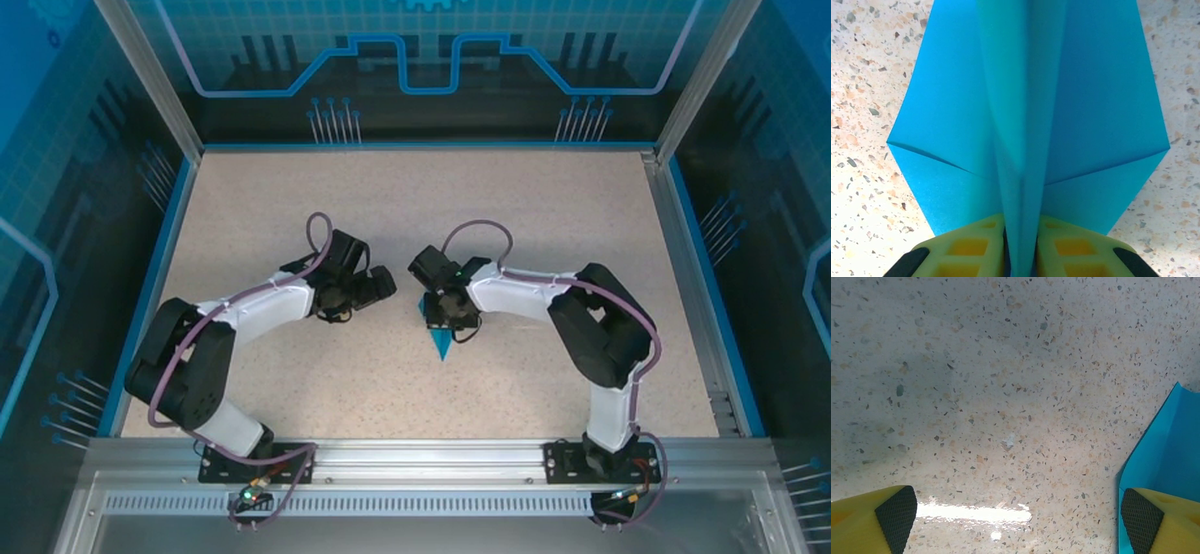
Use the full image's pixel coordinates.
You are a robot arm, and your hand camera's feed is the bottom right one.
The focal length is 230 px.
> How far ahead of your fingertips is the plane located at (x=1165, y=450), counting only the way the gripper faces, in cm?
8.8
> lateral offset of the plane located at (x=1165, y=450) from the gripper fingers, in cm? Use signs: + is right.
12.3
